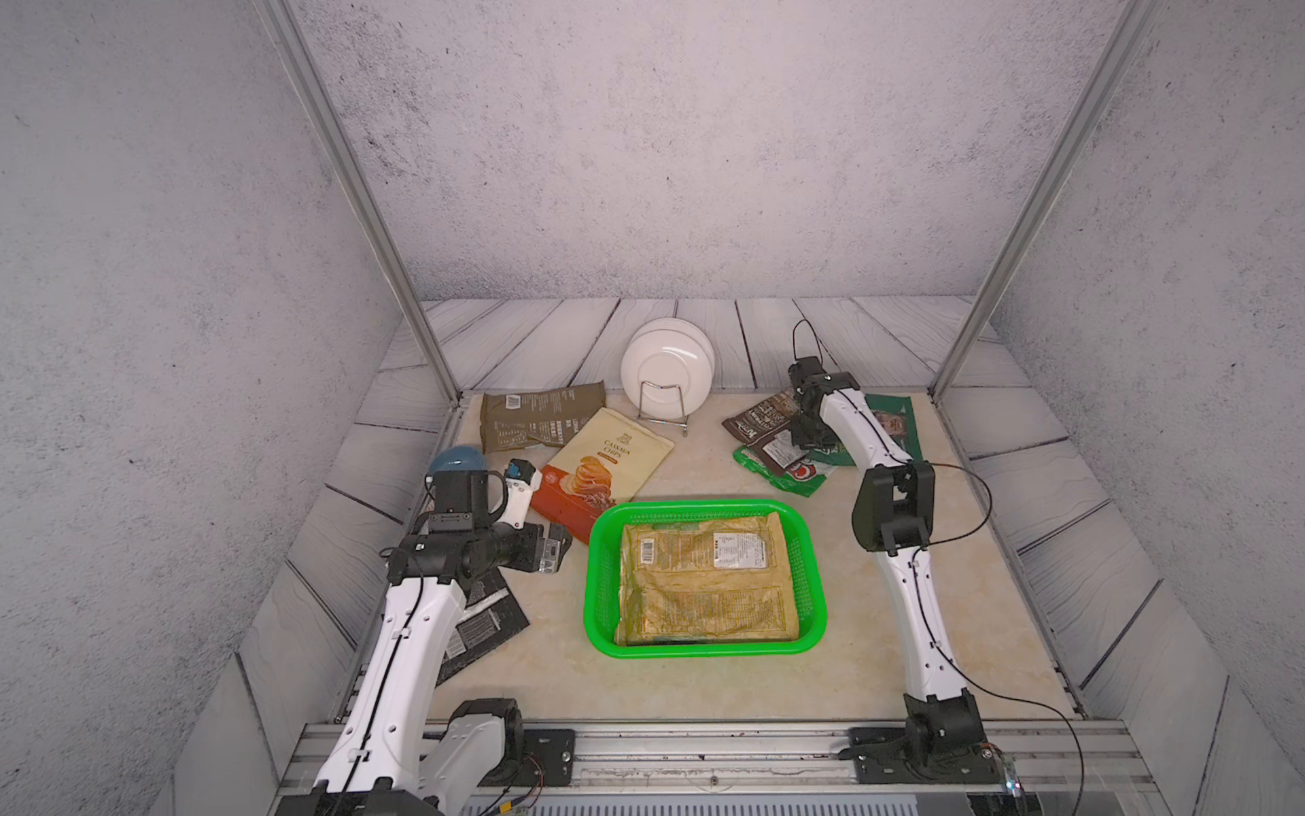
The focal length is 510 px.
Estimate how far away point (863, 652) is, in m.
0.853
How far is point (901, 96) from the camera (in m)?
0.802
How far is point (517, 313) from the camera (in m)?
1.103
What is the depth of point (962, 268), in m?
1.029
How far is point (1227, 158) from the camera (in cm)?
61.8
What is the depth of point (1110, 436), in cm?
79.2
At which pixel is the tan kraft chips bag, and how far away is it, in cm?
(718, 579), 88.6 cm
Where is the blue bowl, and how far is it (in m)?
(459, 460), 1.066 m
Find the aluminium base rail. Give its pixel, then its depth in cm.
(629, 757), 75.8 cm
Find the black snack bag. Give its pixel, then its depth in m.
(493, 614), 0.884 m
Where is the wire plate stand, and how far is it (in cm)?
(684, 423), 114.4 cm
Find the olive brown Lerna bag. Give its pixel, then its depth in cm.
(542, 417), 117.1 cm
